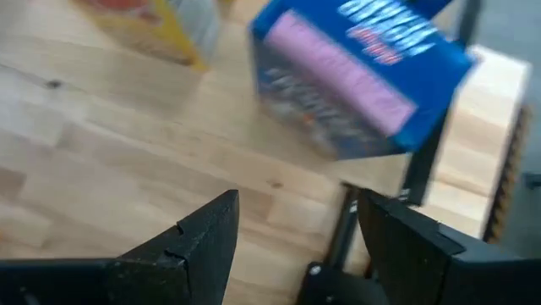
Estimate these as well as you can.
### Which way to the yellow box @ (170, 28) from the tool tip, left or right? Return JSON.
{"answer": "left"}

### Would the hand remain short of the yellow box @ (170, 28) following a 0.053 metres forward move along its axis? Return JSON.
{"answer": true}

### Please report the up or down distance, in the wrist camera image, between the gripper's pointing line and the yellow box @ (170, 28). [m] Return JSON. Count up as positive.
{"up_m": 0.067}

